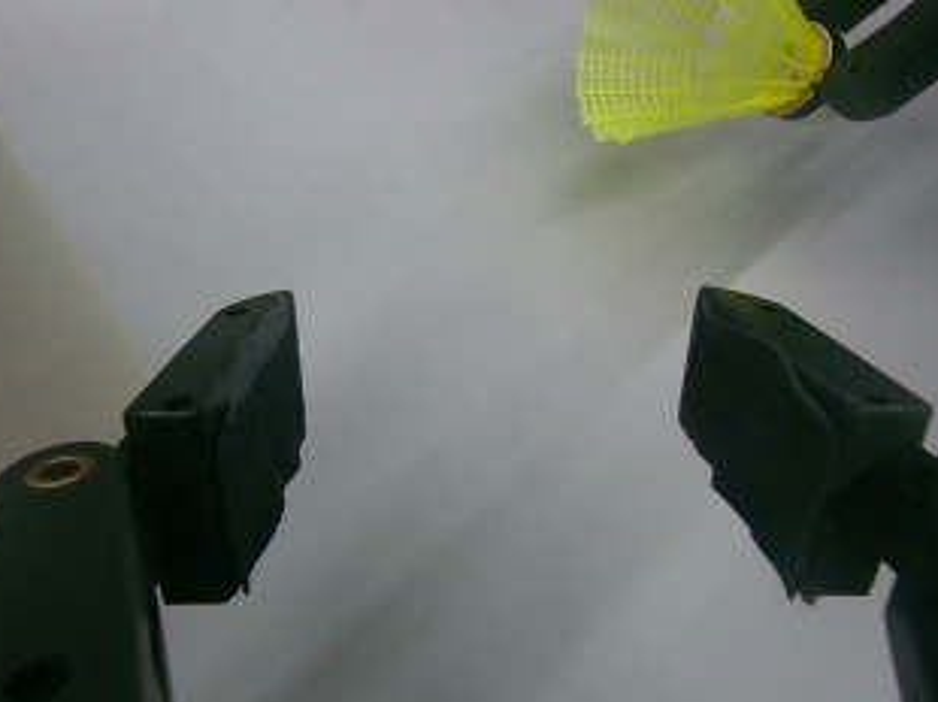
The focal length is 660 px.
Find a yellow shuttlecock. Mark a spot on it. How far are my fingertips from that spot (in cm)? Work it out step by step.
Where the fingertips would meet: pixel (479, 335), depth ≈ 10.8 cm
Yellow shuttlecock: pixel (685, 62), depth ≈ 18.7 cm
Ahead = object depth - fingertip depth = 18.7 - 10.8 = 7.9 cm
Right of the fingertips ≈ 6.2 cm
Down from the fingertips ≈ -8.2 cm
Total distance = sqrt(ahead^2 + right^2 + down^2) = sqrt(7.9^2 + 6.2^2 + (-8.2)^2) = 13.0 cm
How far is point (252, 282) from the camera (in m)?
0.194
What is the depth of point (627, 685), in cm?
15.1
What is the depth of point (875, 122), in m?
0.255
